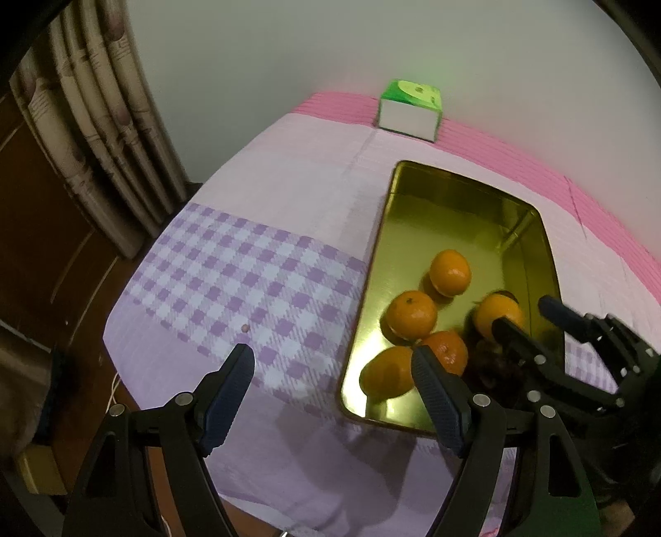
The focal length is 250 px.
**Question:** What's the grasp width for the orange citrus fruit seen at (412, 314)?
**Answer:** 1.4 in

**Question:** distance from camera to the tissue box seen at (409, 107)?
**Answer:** 11.7 in

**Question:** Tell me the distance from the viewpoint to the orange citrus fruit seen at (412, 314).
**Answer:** 6.7 in

